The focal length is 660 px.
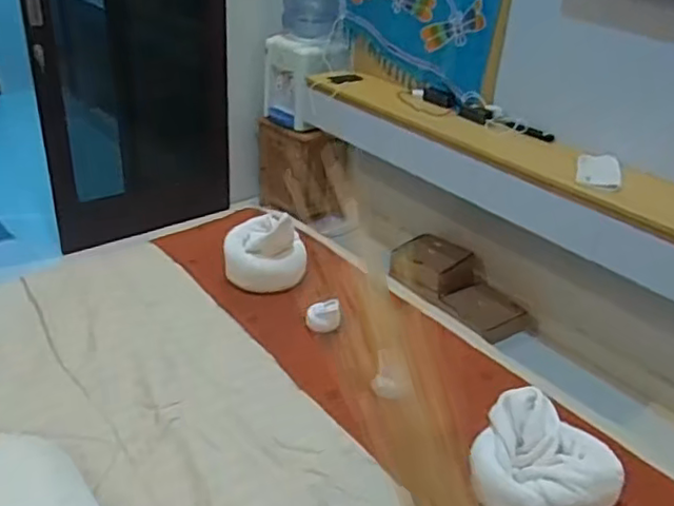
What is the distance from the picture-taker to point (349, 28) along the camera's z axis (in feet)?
8.644

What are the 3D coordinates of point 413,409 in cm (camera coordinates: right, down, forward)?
(13.2, 27.1, 115.5)

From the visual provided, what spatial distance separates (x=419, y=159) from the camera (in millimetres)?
2527

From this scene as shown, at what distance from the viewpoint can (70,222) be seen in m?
2.689

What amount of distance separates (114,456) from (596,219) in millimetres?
1504

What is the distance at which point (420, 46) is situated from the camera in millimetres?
2443

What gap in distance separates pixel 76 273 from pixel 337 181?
1613 mm

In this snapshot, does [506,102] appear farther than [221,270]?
Yes

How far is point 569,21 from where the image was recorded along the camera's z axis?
202.4 centimetres

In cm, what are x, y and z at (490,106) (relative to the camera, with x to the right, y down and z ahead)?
(52.3, -49.8, 228.4)

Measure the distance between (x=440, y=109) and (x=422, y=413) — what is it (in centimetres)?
153.0

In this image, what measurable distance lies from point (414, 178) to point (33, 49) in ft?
4.895

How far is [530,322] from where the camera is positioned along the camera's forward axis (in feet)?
8.306

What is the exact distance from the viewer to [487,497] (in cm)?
102.7

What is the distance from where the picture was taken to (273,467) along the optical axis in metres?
1.085

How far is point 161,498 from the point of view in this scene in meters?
1.031

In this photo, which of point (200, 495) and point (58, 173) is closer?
point (200, 495)

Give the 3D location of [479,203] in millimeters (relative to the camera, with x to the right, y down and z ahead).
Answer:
(508, -175, 2381)

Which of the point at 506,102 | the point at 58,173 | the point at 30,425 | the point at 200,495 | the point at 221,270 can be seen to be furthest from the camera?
the point at 58,173

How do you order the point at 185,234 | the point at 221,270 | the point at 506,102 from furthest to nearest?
the point at 506,102 → the point at 185,234 → the point at 221,270

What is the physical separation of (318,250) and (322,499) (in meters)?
0.727

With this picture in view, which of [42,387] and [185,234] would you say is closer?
[42,387]

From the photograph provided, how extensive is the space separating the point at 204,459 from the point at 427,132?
1697 mm
